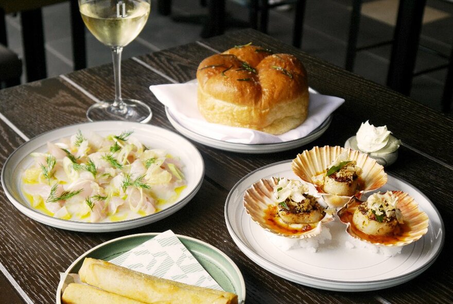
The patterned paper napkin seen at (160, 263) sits 88.5 centimeters from the camera.
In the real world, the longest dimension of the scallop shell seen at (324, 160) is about 11.1 centimeters.
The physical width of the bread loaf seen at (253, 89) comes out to 14.6 centimeters.
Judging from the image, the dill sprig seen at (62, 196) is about 4.1 centimeters long.
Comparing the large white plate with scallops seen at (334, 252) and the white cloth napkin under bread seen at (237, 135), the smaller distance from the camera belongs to the large white plate with scallops.
